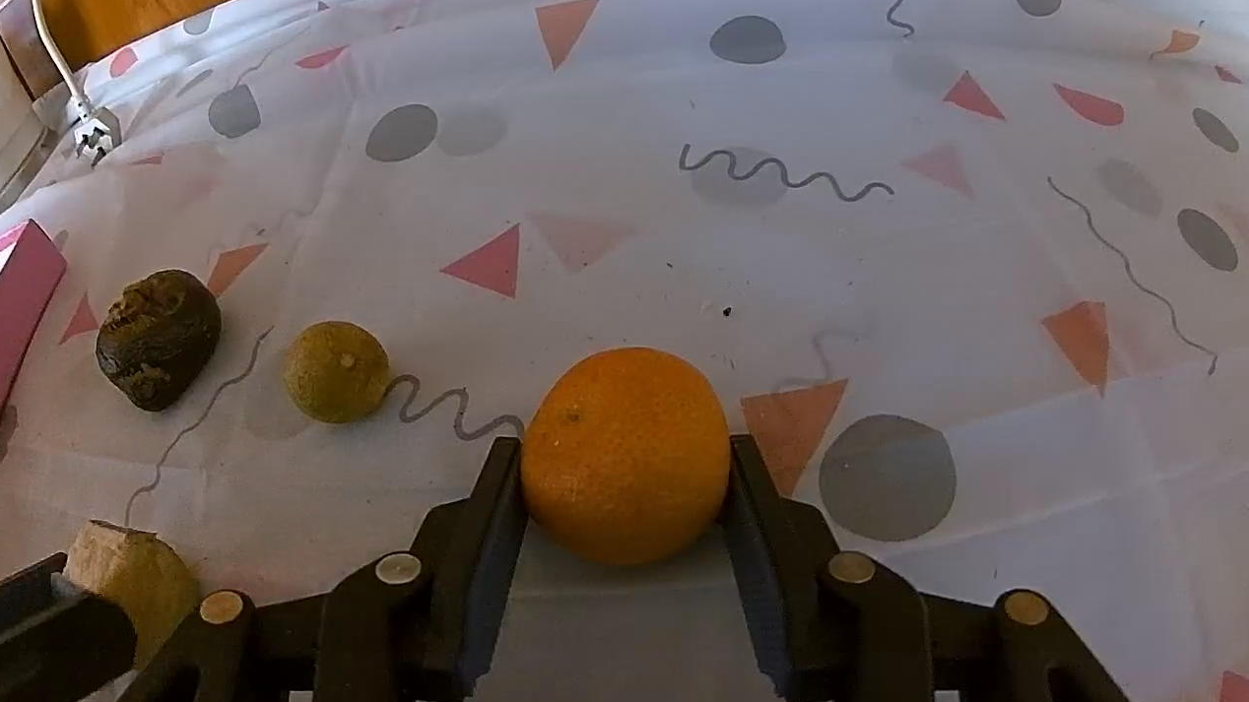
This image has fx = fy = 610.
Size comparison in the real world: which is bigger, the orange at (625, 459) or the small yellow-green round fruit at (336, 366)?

orange

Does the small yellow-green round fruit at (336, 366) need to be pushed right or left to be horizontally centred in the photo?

right

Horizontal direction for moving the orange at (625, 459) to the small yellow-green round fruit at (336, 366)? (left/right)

left

